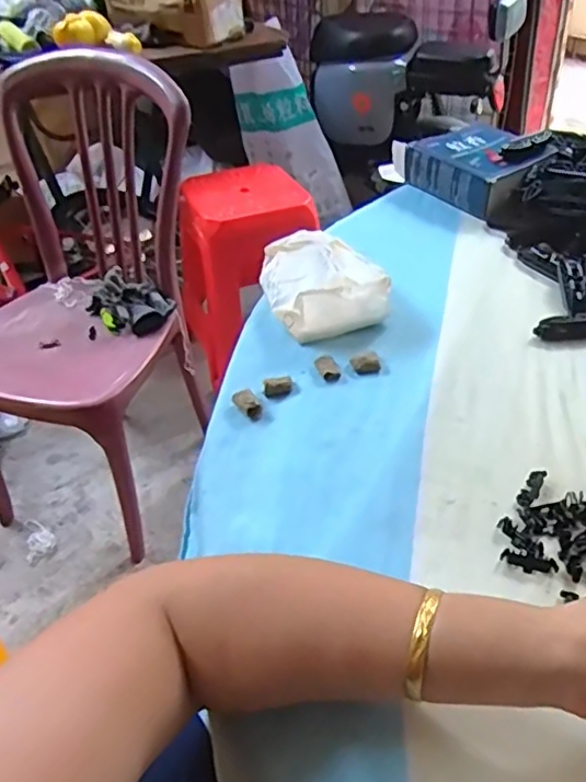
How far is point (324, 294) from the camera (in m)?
0.581
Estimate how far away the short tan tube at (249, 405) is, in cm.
49.7
